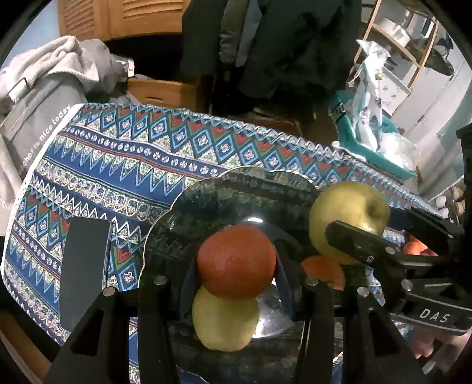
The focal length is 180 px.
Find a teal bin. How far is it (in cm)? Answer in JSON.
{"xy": [343, 124], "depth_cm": 40.3}
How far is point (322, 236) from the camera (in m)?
0.118
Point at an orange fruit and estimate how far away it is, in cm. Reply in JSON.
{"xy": [236, 259], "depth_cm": 8.9}
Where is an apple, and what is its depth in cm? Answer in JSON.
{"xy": [354, 203], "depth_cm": 10.4}
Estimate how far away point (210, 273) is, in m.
0.089
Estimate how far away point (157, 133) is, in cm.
24.1
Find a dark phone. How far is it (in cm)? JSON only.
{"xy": [87, 240], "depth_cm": 17.1}
